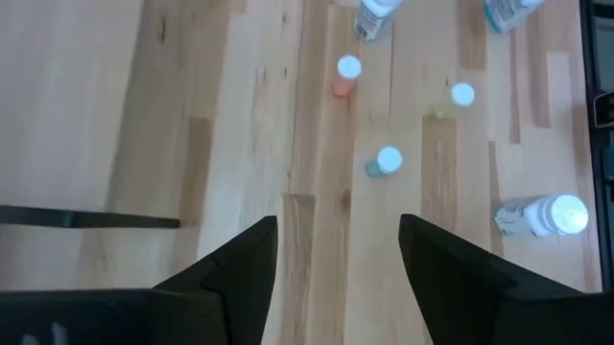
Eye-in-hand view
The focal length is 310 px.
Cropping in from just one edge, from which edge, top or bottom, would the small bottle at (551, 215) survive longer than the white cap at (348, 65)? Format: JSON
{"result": "top"}
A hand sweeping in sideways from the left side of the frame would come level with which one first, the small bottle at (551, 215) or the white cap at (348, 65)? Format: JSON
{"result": "the white cap"}
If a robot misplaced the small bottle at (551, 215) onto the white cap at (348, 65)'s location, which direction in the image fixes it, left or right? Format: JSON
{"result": "right"}
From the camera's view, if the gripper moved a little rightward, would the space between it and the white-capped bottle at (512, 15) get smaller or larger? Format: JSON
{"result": "smaller"}
